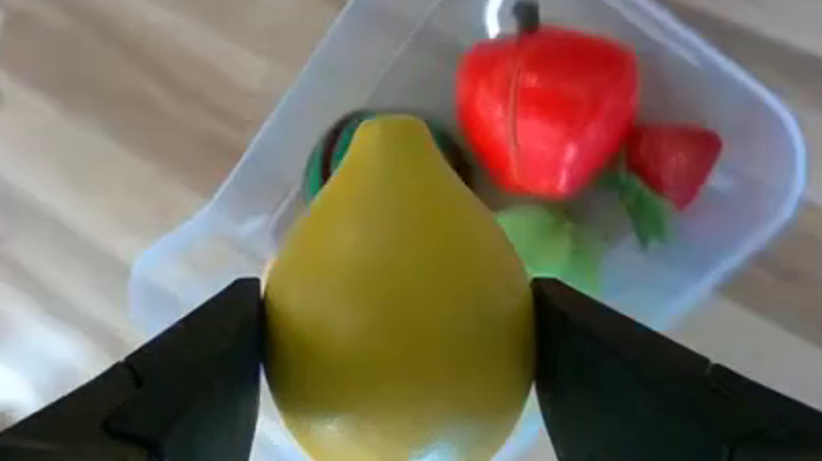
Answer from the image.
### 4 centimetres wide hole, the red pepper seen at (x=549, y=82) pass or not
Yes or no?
no

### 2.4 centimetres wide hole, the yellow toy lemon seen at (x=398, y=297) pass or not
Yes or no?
no

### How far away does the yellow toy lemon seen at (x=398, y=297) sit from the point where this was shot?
9.1 centimetres

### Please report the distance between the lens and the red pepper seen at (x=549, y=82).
19.6 centimetres

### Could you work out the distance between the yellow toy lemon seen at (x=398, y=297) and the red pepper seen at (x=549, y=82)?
12.7 centimetres

